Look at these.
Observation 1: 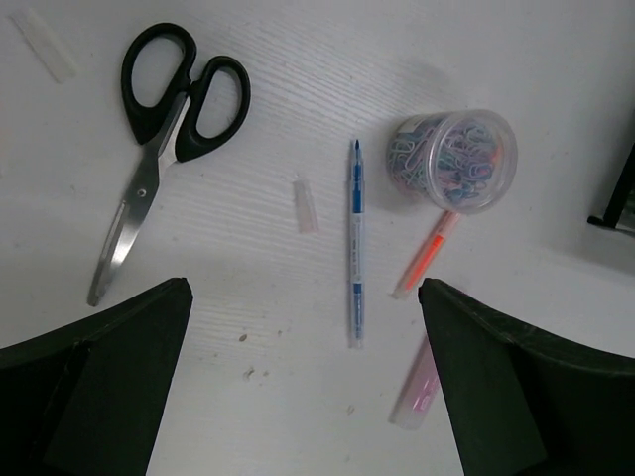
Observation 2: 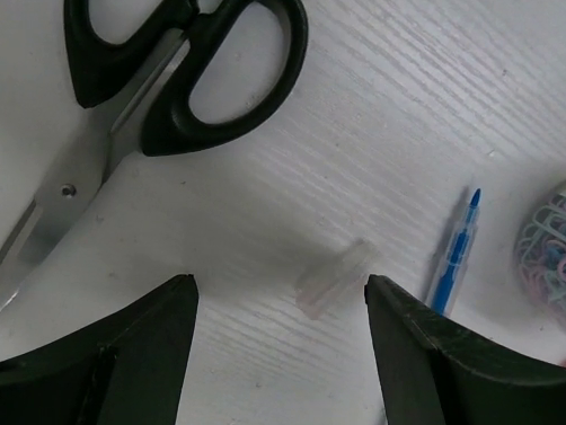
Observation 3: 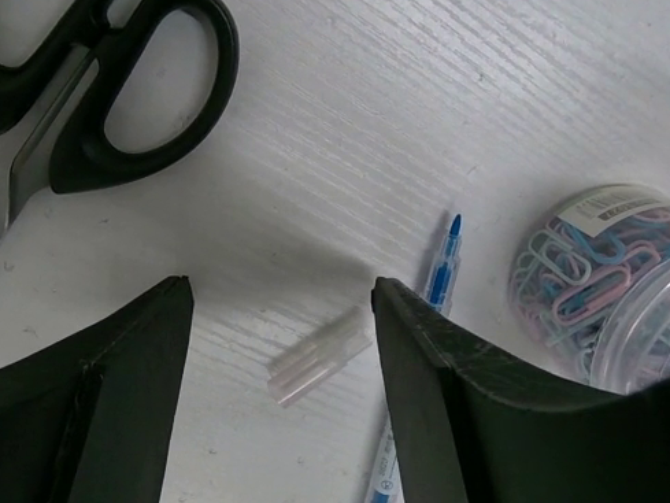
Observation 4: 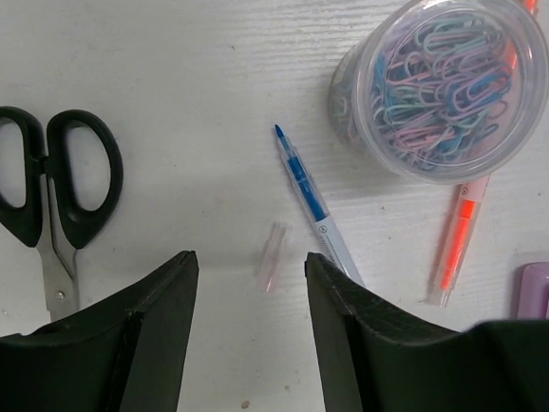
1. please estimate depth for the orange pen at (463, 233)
Around 174 mm
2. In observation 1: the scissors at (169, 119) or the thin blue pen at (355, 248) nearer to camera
The scissors
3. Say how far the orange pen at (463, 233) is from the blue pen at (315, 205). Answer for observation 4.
Around 71 mm
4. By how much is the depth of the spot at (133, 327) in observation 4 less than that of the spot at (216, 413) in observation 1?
185 mm
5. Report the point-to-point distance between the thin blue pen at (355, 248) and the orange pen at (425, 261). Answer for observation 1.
Around 57 mm
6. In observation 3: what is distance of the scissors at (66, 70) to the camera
Around 120 mm
